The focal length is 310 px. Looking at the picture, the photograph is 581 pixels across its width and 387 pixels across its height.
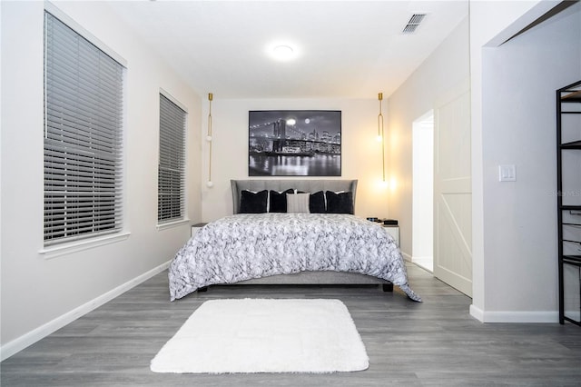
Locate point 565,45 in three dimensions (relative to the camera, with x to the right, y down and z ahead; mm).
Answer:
(2063, -1108, 2326)

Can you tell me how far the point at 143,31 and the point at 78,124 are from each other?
1.36m

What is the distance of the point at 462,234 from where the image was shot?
3.09 metres

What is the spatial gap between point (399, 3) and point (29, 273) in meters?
3.49

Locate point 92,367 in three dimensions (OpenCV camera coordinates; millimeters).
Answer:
(-1095, 959, 1709)

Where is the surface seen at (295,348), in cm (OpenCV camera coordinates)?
(3, 94, 188)

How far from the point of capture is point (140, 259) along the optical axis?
3.34m

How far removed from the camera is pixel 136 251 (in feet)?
10.7

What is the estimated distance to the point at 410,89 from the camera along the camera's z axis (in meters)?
4.34

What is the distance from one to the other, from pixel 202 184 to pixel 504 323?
14.8 feet

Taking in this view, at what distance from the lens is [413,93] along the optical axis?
4.25 meters

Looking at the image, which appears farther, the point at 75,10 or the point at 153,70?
the point at 153,70

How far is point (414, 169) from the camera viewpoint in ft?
14.0

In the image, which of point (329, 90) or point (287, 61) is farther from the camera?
point (329, 90)

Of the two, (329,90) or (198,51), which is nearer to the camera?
(198,51)

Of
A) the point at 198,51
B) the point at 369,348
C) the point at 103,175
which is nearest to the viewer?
the point at 369,348

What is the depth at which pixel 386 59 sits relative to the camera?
3.86 meters

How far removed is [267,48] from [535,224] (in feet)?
10.1

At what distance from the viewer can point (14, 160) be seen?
6.06 feet

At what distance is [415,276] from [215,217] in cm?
331

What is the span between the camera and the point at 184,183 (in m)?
4.71

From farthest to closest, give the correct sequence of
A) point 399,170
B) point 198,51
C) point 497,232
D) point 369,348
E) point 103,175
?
1. point 399,170
2. point 198,51
3. point 103,175
4. point 497,232
5. point 369,348

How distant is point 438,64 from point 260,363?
11.6 feet
